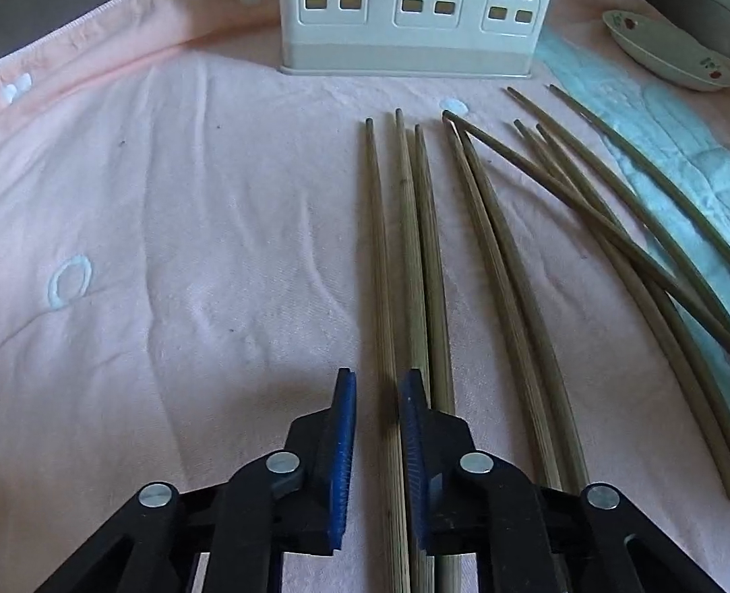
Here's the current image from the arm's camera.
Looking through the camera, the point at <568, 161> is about 20.7 cm away.
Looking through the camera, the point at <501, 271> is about 16.1 cm away.
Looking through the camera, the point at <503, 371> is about 14.2 cm away.
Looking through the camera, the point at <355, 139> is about 21.0 cm away.
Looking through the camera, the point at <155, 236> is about 16.8 cm away.
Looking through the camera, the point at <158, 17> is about 24.4 cm away.
